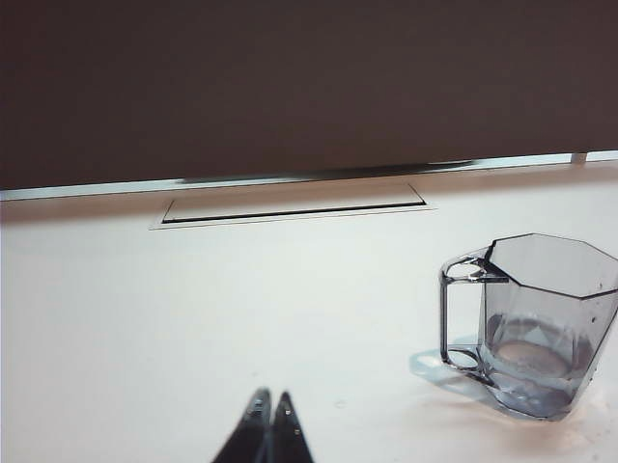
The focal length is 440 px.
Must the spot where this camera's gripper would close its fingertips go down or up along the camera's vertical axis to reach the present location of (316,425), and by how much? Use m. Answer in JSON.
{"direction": "down", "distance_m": 0.092}

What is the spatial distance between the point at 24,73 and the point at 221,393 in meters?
0.547

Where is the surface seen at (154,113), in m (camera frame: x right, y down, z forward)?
(-0.238, -0.176, 0.647)

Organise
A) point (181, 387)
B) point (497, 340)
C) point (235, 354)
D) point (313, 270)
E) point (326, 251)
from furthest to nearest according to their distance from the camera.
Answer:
point (326, 251) → point (313, 270) → point (235, 354) → point (181, 387) → point (497, 340)

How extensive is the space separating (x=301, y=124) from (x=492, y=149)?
1.062ft

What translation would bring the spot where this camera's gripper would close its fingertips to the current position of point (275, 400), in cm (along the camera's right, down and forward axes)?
(-2.1, 8.3, 22.1)

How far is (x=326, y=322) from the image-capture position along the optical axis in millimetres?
395

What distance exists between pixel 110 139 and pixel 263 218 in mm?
266

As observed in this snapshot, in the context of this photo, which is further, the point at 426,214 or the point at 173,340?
the point at 426,214

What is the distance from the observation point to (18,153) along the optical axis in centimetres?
65.5

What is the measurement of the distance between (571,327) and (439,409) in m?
0.104

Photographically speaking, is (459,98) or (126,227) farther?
(459,98)

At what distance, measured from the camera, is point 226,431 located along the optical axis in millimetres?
294

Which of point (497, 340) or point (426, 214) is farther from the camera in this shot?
point (426, 214)

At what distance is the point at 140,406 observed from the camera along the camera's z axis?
1.038ft

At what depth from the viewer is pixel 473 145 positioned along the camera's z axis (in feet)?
2.387

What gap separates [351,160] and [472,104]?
20.8 cm

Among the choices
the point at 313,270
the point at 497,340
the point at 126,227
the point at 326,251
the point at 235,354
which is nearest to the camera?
the point at 497,340

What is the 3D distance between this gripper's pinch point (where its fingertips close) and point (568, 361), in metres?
0.237

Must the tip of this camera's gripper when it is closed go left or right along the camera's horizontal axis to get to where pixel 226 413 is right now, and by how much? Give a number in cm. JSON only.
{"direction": "left", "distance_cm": 5.4}

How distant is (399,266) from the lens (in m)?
0.478

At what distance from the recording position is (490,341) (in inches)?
11.39

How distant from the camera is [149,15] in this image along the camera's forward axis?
23.07 inches

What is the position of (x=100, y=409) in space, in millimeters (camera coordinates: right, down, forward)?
(-155, 127, 315)

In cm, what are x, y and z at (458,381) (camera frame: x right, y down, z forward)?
(10.4, 11.0, 32.4)

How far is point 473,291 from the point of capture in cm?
42.9

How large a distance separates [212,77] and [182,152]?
125mm
